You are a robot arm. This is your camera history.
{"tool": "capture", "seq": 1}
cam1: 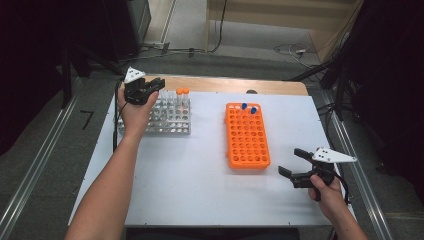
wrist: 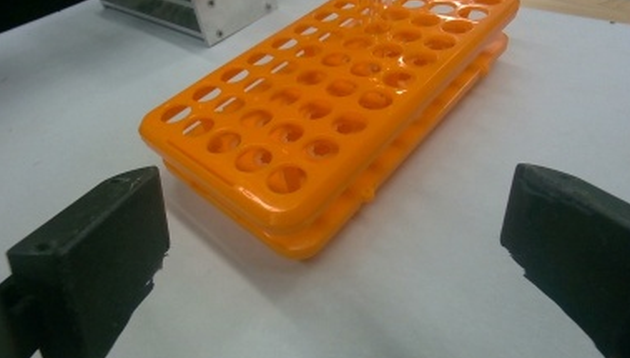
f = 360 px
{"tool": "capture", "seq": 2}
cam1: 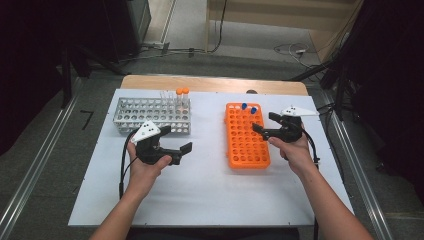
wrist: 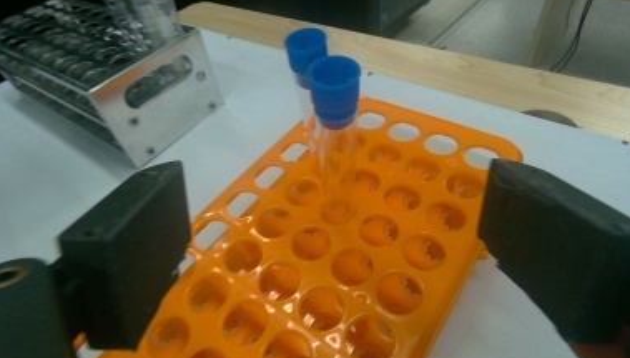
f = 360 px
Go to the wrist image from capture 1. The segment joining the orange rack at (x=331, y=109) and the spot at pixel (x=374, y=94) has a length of 1.0 in.
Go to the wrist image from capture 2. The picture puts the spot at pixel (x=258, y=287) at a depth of 6.1 in.
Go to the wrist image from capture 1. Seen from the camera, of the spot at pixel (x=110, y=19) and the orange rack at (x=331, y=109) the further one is the spot at pixel (x=110, y=19).
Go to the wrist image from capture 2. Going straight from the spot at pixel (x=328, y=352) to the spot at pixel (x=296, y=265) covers 1.5 in.
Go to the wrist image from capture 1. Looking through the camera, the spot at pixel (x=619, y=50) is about 10.9 in away.
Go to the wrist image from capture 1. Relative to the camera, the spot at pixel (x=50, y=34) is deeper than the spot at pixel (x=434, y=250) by 10.2 in.
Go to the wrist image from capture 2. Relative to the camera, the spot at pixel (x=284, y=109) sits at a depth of 12.8 in.
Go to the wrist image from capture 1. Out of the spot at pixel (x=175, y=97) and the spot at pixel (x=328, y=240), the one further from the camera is the spot at pixel (x=175, y=97).
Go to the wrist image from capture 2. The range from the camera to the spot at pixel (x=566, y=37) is 57.7 in.
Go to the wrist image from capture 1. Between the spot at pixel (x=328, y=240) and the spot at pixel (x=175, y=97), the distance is 5.0 in.
